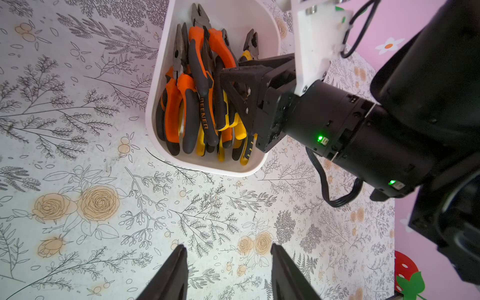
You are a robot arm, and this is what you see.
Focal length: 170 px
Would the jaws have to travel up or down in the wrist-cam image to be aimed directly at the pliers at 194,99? up
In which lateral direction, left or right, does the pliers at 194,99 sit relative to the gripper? left
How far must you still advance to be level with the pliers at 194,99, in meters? 0.138 metres
